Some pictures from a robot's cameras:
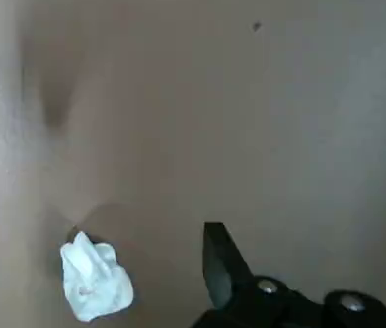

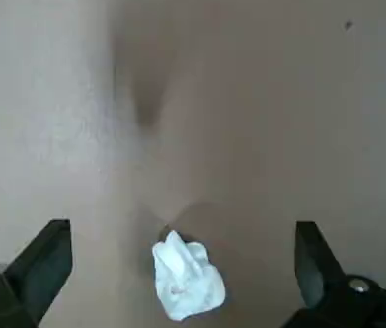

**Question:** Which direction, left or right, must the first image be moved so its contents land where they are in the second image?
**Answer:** right

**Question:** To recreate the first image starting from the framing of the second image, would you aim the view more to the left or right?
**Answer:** right

